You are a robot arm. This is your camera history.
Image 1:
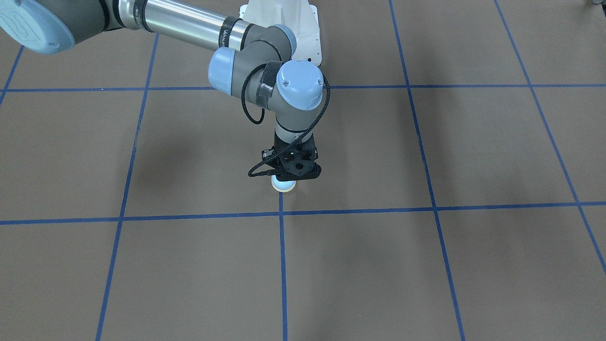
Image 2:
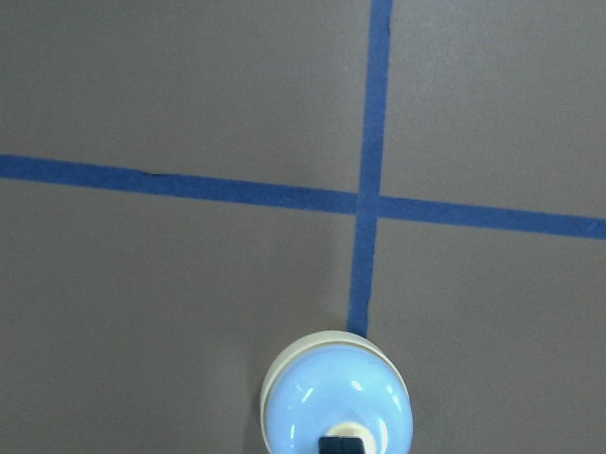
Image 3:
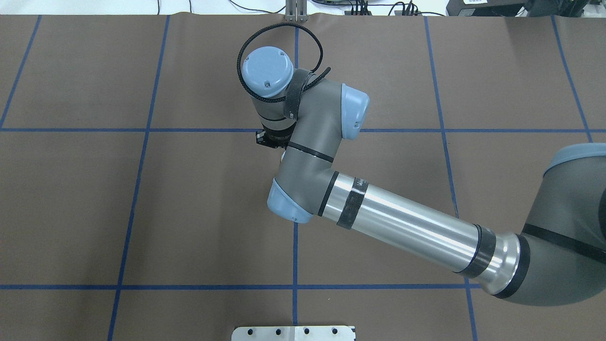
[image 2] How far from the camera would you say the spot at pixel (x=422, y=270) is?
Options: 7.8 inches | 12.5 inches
7.8 inches
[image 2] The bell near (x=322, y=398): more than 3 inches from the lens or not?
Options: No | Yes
Yes
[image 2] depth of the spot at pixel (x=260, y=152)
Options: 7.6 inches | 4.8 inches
7.6 inches
